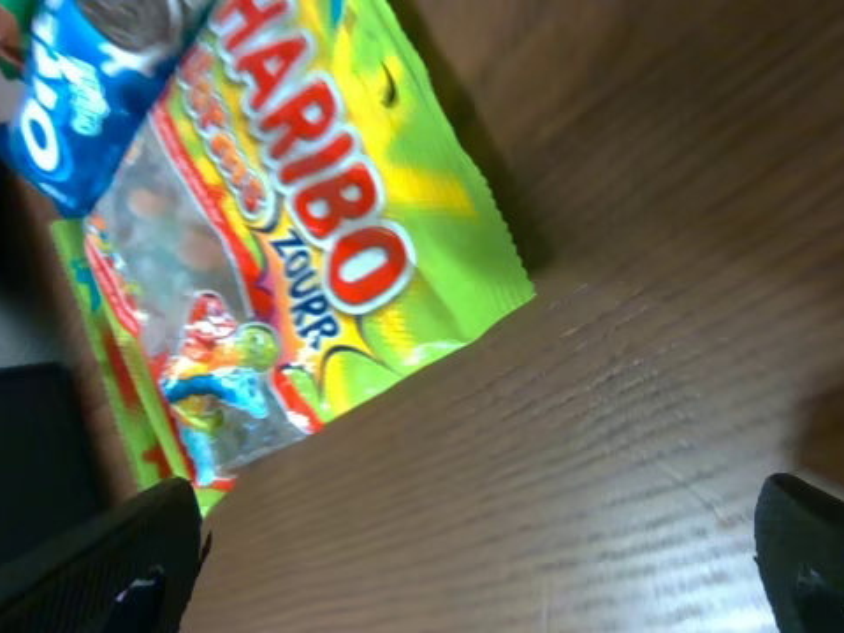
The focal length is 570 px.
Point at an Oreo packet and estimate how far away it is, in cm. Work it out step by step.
Location: (106, 43)
Edge pixels: (30, 46), (144, 112)
Size in the image = √((144 - 30)² + (112 - 46)²) = 132 px
Actual size ≈ 4.3 cm
Distance = focal length · actual size / size in the image = 570 · 4.3 / 132 = 18.6 cm
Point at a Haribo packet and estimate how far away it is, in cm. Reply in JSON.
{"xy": [305, 261], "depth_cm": 15.3}
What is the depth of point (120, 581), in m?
0.07
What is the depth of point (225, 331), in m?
0.17
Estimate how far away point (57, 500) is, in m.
0.30
